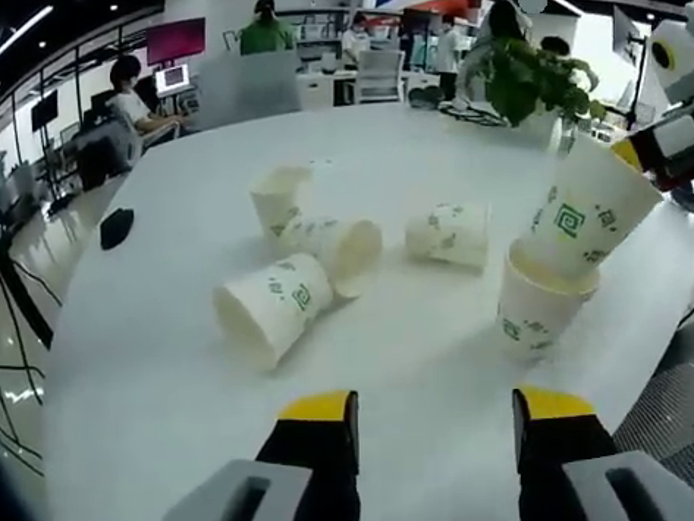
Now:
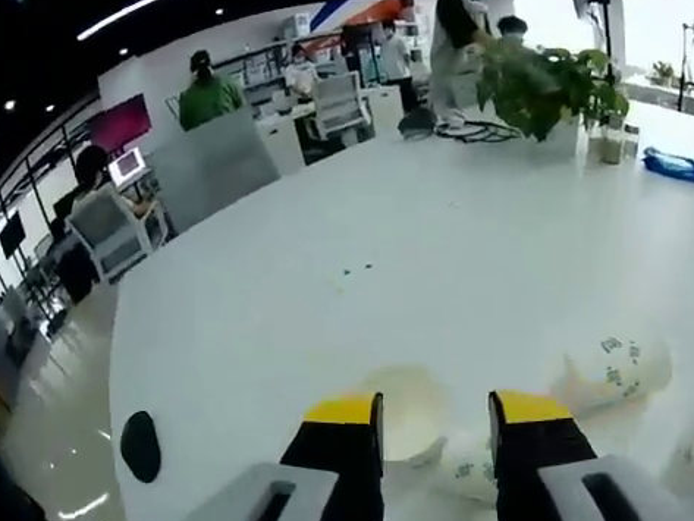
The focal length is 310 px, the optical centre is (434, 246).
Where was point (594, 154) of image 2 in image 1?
[563, 151]
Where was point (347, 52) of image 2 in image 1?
[403, 33]
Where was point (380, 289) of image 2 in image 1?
[329, 173]
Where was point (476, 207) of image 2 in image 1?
[430, 151]
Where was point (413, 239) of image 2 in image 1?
[370, 156]
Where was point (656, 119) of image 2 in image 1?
hidden
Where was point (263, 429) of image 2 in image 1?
[209, 223]
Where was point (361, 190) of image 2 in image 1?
[355, 127]
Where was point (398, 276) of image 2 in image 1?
[346, 170]
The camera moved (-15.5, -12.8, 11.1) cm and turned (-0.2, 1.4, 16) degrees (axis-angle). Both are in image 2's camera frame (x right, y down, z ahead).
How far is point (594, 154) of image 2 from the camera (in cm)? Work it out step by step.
Match in image 1: (563, 151)
Lens distortion: too large to triangulate
Depth: about 69.8 cm
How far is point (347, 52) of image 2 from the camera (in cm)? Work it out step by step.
Match in image 1: (403, 33)
Lens distortion: too large to triangulate
Depth: about 322.9 cm
